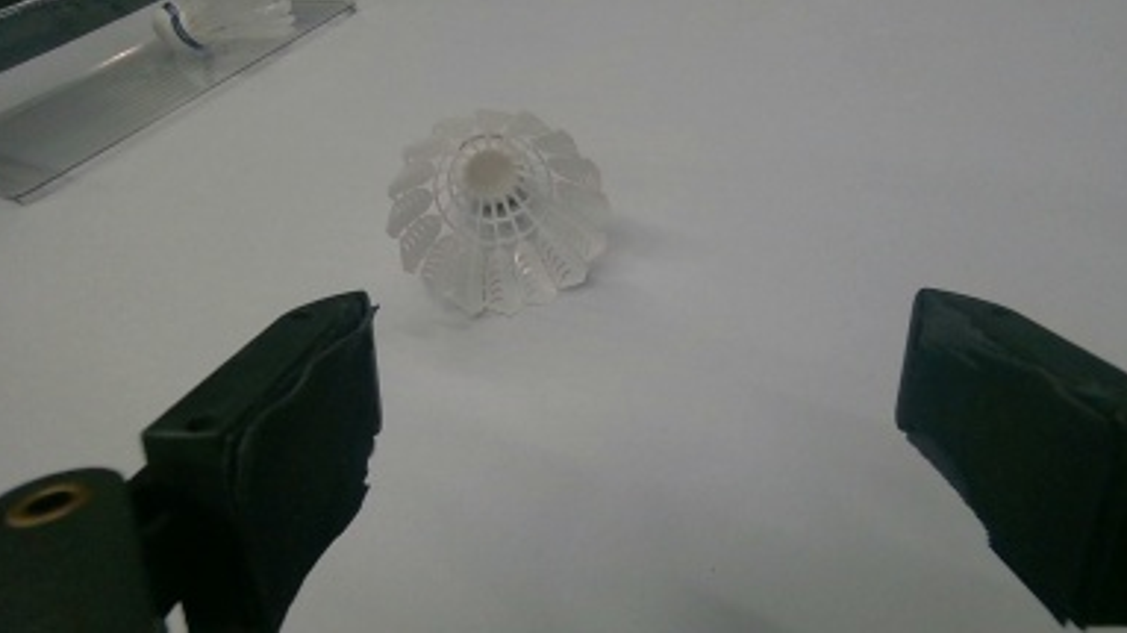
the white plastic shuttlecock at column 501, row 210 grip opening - 6.4 cm
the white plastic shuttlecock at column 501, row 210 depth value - 19.5 cm
